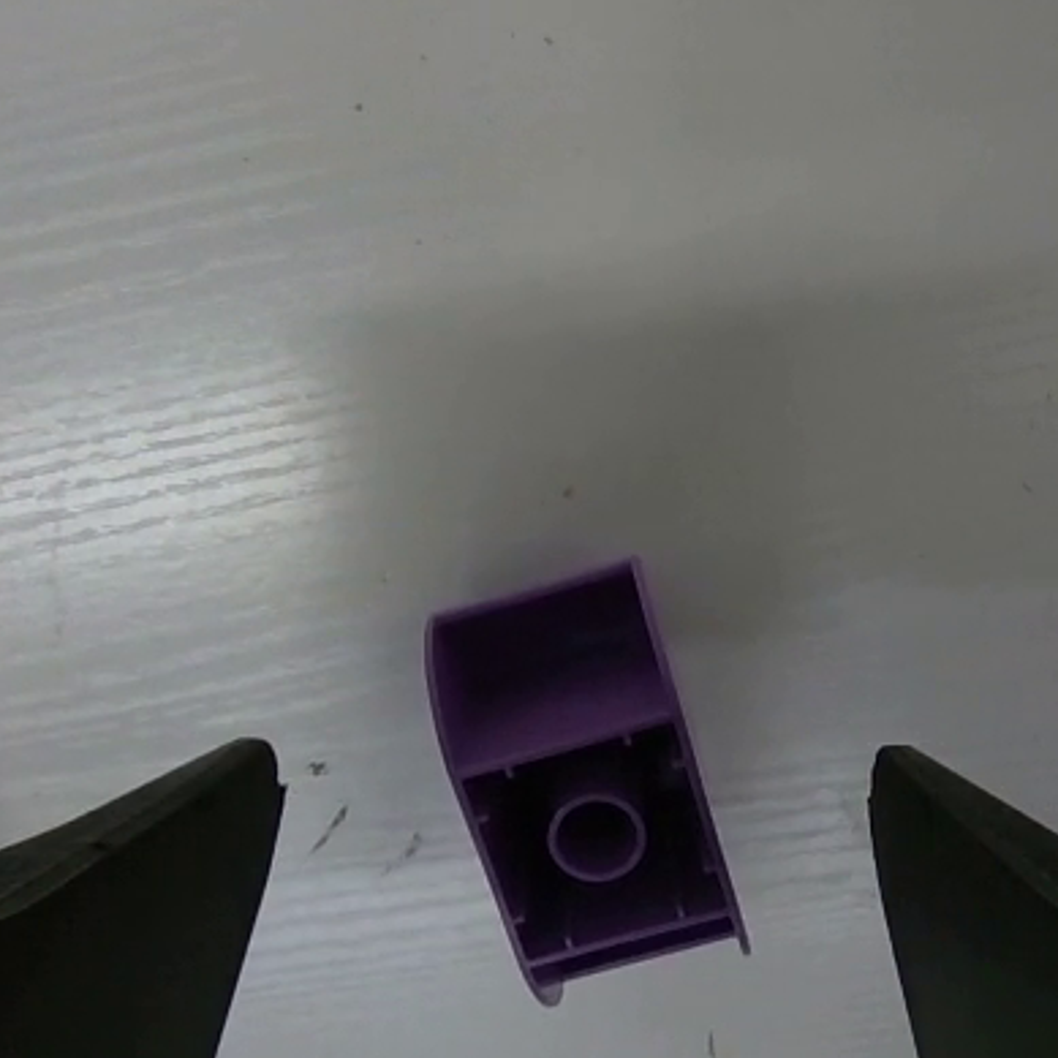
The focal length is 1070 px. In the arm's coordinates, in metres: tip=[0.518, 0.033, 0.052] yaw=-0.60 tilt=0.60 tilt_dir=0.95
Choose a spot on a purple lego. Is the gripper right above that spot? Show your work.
Purple lego: at (553, 697)
Where the gripper would land: (569, 765)
Error right in the image ≈ -0.003 m
Error up in the image ≈ 0.006 m
Image right, in the arm's axes = (cos(yaw), sin(yaw)) = (cos(-0.60), sin(-0.60)) = (0.825, -0.565)
Image up, in the arm's axes = (-sin(yaw), cos(yaw)) = (0.565, 0.825)
Move = error right × image right + error up × image up = -0.003 × (0.825, -0.565) + 0.006 × (0.565, 0.825) = (0.001, 0.007) m
New position = tip + move = (0.518, 0.033) + (0.001, 0.007) = (0.519, 0.040) m
Distance to move = √(0.001² + 0.007²) = 0.007 m
Lined up (within 0.02 m)? 0.007 < 0.02, so yes
